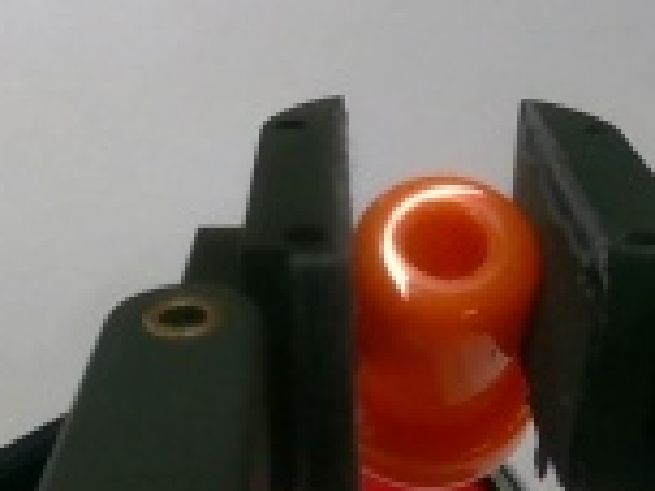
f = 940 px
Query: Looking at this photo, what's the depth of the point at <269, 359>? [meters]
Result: 0.079 meters
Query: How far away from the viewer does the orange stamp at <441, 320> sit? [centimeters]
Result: 9.3 centimeters
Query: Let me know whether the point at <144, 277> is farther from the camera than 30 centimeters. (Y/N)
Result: N
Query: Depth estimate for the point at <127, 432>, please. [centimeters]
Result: 6.1 centimeters
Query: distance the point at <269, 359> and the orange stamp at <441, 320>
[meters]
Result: 0.022 meters
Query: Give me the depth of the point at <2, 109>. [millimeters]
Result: 225 millimeters
